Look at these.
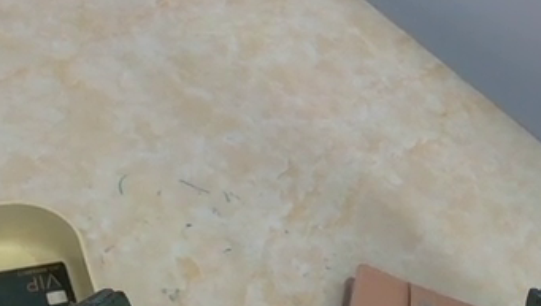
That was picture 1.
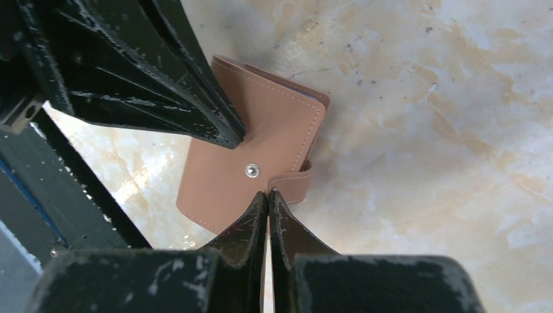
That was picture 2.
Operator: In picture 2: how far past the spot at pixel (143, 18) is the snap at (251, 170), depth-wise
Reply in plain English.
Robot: by 7.3 centimeters
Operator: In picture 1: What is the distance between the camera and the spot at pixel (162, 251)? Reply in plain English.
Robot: Close to 48.5 centimeters.
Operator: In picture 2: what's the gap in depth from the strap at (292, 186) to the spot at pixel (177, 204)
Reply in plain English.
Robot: Roughly 3.0 centimeters.
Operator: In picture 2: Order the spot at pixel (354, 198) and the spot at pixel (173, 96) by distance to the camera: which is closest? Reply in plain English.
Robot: The spot at pixel (173, 96) is nearer.
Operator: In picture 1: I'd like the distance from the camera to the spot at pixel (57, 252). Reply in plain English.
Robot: Depth: 44.1 centimeters.
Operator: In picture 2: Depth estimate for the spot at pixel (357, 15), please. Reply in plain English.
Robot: It's roughly 15.5 centimeters from the lens.
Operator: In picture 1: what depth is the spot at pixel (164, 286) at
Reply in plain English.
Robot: Approximately 46.5 centimeters.
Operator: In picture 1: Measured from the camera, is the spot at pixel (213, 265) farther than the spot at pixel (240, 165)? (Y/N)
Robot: N
